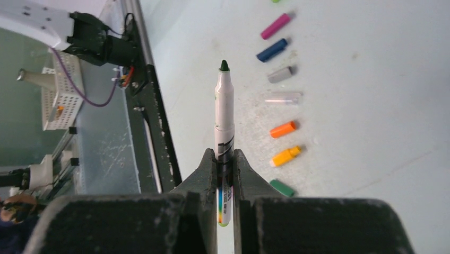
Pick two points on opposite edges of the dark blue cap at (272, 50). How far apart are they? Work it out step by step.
Physical size ≈ 4.0 cm
Endpoints: (259, 59), (286, 42)
Apparent size = √((286 - 259)² + (59 - 42)²) = 32 px
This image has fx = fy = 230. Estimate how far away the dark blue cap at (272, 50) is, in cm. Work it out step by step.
Depth = focal length · physical size / apparent size = 230 · 4.0 / 32 = 28.8 cm
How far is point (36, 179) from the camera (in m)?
0.91
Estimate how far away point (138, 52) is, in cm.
53.4
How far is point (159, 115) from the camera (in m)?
0.47
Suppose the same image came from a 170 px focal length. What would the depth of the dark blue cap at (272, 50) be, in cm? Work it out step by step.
Depth = focal length · physical size / apparent size = 170 · 4.0 / 32 = 21.2 cm
